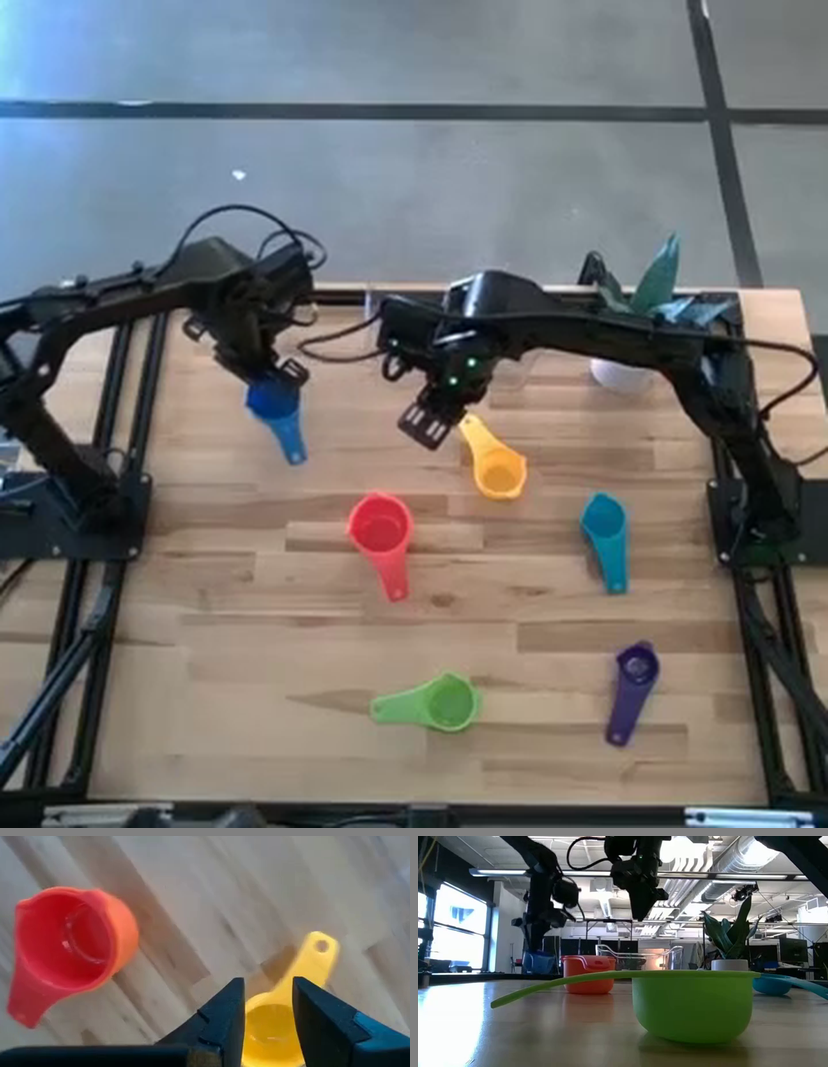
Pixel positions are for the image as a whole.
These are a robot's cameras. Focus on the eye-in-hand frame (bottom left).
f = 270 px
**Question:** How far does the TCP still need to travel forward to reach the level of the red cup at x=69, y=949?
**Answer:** 139 millimeters.

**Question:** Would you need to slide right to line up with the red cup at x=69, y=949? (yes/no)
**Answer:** No.

